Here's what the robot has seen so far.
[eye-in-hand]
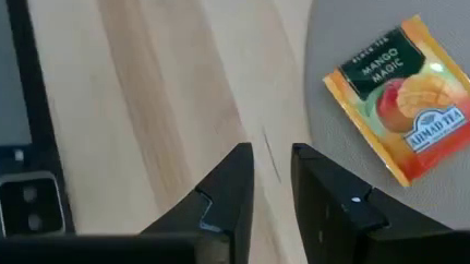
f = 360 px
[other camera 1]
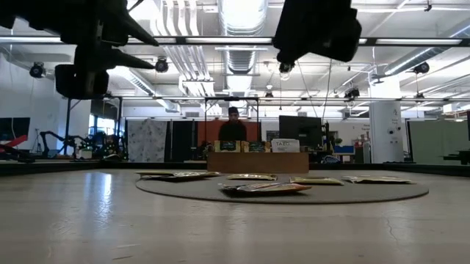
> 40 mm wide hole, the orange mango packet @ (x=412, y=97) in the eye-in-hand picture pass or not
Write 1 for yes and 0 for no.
0
